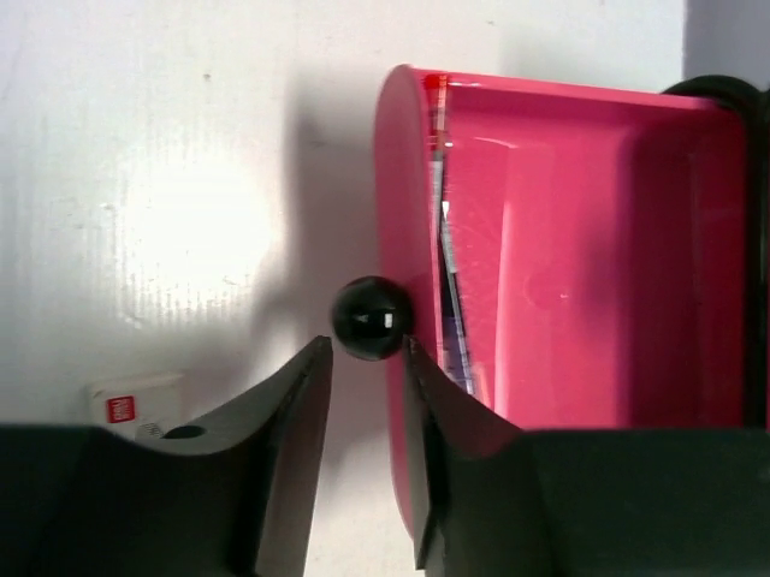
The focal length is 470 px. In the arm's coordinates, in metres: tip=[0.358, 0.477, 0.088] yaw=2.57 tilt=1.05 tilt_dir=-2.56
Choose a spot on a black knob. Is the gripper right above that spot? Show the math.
Black knob: pixel (373, 317)
Going straight down, the gripper lands at: (349, 345)
Gap right in the image ≈ 0.006 m
Gap up in the image ≈ 0.010 m
Image right, in the arm's axes = (cos(yaw), sin(yaw)) = (cos(2.57), sin(2.57)) = (-0.841, 0.541)
Image up, in the arm's axes = (-sin(yaw), cos(yaw)) = (-0.541, -0.841)
Move = gap right × image right + gap up × image up = 0.006 × (-0.841, 0.541) + 0.010 × (-0.541, -0.841) = (-0.010, -0.005) m
Goal = tip + move = (0.358, 0.477) + (-0.010, -0.005) = (0.348, 0.472) m
Distance to move = √((-0.010)² + (-0.005)²) = 0.011 m
Lined up (within 0.02 m)? 0.011 < 0.02, so yes
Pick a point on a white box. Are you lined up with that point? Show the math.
White box: pixel (140, 408)
Going straight down, the gripper lands at: (349, 345)
Gap right in the image ≈ -0.057 m
Gap up in the image ≈ -0.022 m
Image right, in the arm's axes = (cos(yaw), sin(yaw)) = (cos(2.57), sin(2.57)) = (-0.841, 0.541)
Image up, in the arm's axes = (-sin(yaw), cos(yaw)) = (-0.541, -0.841)
Move = gap right × image right + gap up × image up = -0.057 × (-0.841, 0.541) + (-0.022) × (-0.541, -0.841) = (0.060, -0.012) m
Goal = tip + move = (0.358, 0.477) + (0.060, -0.012) = (0.418, 0.465) m
Distance to move = √(0.060² + (-0.012)²) = 0.061 m
Lined up (within 0.02 m)? 0.061 ≥ 0.02, so no
